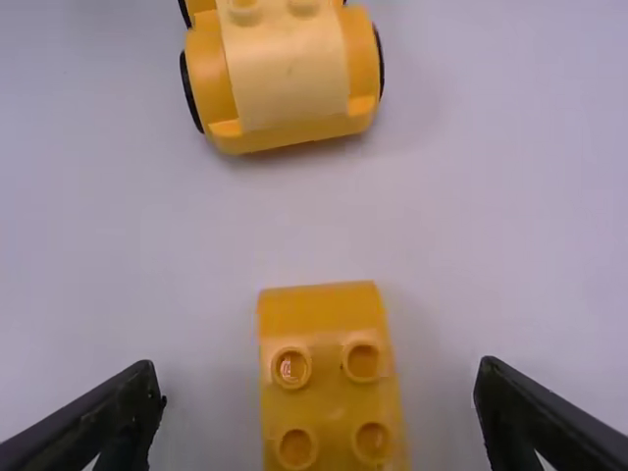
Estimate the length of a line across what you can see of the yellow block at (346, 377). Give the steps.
Actual size: about 3.0 cm
Endpoints: (260, 383), (395, 375)
Size in pixels = sqrt((395 - 260)^2 + (383 - 375)^2) = 135 px
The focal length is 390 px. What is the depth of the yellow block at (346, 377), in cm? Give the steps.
Depth = focal length * actual size / size in pixels = 390 * 3.0 / 135 = 8.7 cm
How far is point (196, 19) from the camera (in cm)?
11.5
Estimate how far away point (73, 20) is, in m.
0.16
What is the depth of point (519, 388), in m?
0.07
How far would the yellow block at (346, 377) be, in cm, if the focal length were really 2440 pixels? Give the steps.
Depth = focal length * actual size / size in pixels = 2440 * 3.0 / 135 = 54.2 cm
